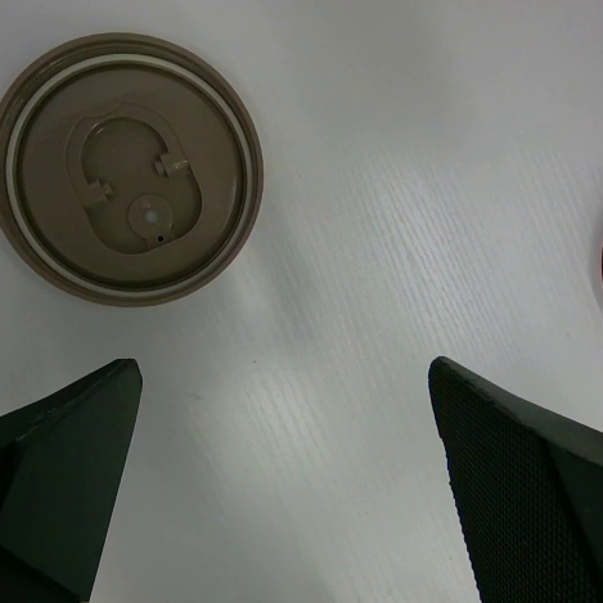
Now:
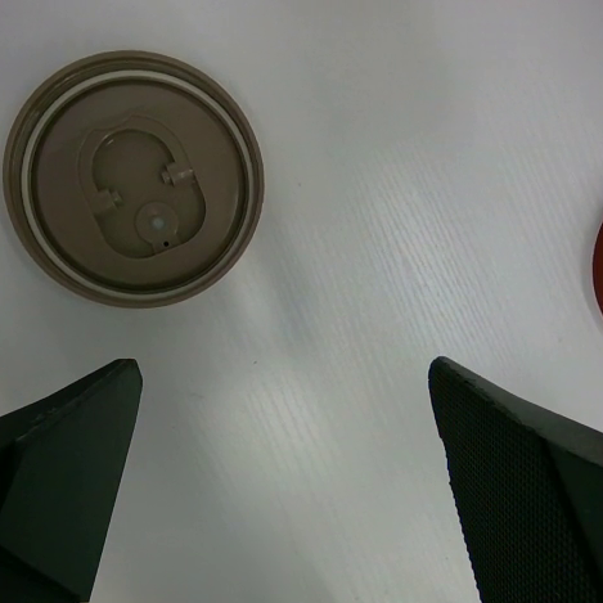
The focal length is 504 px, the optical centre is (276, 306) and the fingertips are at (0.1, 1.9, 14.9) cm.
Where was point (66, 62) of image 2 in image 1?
[53, 45]
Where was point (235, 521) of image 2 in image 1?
[236, 523]
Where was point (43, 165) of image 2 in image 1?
[29, 156]
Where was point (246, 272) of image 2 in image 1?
[245, 267]
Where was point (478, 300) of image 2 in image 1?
[485, 294]
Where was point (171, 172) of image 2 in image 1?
[165, 163]
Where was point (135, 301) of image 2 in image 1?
[129, 299]
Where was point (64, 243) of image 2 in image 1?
[53, 239]
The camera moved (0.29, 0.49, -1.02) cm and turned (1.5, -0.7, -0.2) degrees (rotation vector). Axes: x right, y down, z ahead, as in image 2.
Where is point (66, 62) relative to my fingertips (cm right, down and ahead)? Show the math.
Same point in image 1: (53, 45)
Lens distortion: small
With the camera's turn undone = (53, 45) rotated by (-1.5, 0.7, 0.2) degrees = (64, 62)
Shift in x = 64 − 66 = -2 px, too small to triangulate
Depth ≈ 23.5 cm
Right of the camera ≈ -9.9 cm
Down from the camera ≈ -11.6 cm
From the fingertips = (right, down, depth) − fingertips = (-9.9, -11.6, 23.5) − (0.1, 1.9, 14.9) = (-10.0, -13.5, 8.6) cm
Between the fingers? no
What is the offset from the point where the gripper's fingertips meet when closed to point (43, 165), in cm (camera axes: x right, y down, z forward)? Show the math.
Same point in image 1: (29, 156)
Lens distortion: small
With the camera's turn undone = (29, 156) rotated by (-1.5, 0.7, 0.2) degrees = (39, 170)
Shift in y = 170 − 165 = 5 px, too small to triangulate
Depth ≈ 23.0 cm
Right of the camera ≈ -10.8 cm
Down from the camera ≈ -6.5 cm
From the fingertips = (right, down, depth) − fingertips = (-10.8, -6.5, 23.0) − (0.1, 1.9, 14.9) = (-10.9, -8.4, 8.1) cm
Between the fingers? no
